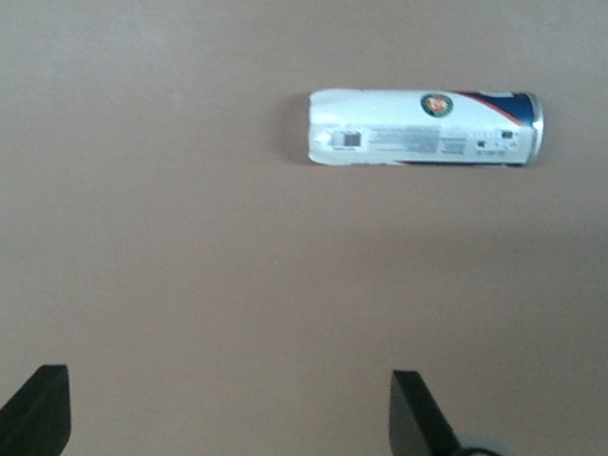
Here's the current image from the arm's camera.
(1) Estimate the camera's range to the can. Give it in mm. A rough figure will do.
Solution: 510
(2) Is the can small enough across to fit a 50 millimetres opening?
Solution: No.
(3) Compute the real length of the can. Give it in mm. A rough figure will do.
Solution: 214
